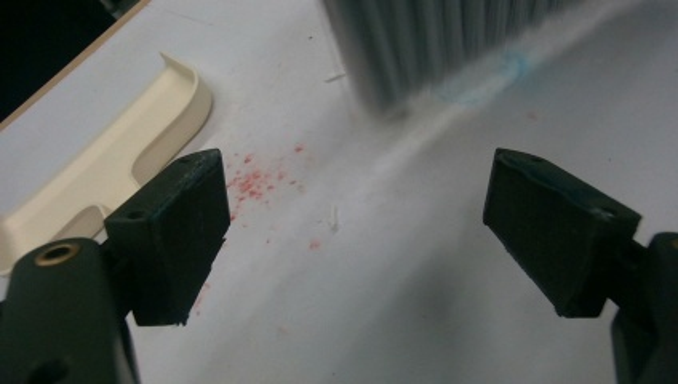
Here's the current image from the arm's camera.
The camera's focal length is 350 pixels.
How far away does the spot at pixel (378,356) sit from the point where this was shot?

Roughly 4.9in

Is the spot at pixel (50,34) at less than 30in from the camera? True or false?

False

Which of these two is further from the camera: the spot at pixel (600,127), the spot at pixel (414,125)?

The spot at pixel (414,125)

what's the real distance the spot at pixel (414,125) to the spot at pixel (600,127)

Roughly 3.0in

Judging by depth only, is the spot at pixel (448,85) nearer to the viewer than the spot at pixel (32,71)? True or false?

True

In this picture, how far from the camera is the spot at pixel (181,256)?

Roughly 2.8in

